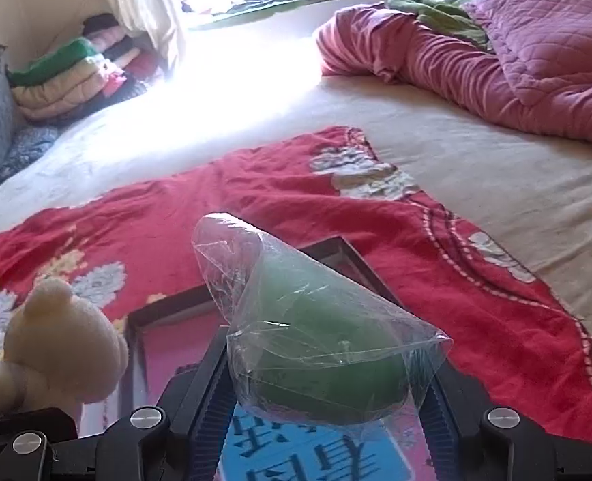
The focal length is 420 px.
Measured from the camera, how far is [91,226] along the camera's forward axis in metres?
0.63

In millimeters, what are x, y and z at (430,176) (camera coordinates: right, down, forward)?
(177, -85, 536)

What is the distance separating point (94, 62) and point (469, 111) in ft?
5.65

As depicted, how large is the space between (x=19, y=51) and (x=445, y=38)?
8.375 ft

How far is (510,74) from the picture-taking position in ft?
1.95

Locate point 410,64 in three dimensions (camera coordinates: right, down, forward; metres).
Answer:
(0.252, -0.393, 0.858)

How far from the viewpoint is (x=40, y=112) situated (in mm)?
1664

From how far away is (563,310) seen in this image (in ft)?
0.91

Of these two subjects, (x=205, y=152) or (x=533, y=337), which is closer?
(x=533, y=337)

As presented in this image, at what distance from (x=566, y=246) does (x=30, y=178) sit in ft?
4.31

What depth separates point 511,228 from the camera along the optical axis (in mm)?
390

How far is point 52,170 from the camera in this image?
107.9cm

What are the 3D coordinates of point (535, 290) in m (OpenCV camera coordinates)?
(0.193, 0.043, 0.302)

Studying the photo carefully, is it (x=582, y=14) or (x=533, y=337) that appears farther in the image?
(x=582, y=14)

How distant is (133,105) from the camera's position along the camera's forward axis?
1.54 meters

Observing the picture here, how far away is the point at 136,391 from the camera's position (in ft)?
1.04

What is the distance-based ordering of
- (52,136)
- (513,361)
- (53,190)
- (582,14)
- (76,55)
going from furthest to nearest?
(76,55)
(52,136)
(53,190)
(582,14)
(513,361)

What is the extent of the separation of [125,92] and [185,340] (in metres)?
1.83

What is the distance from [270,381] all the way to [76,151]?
52.48 inches

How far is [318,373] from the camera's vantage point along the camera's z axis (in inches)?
3.43

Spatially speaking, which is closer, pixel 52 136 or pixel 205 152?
pixel 205 152

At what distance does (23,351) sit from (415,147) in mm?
601

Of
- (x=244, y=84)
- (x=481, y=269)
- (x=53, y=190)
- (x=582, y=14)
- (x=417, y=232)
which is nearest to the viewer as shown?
(x=481, y=269)
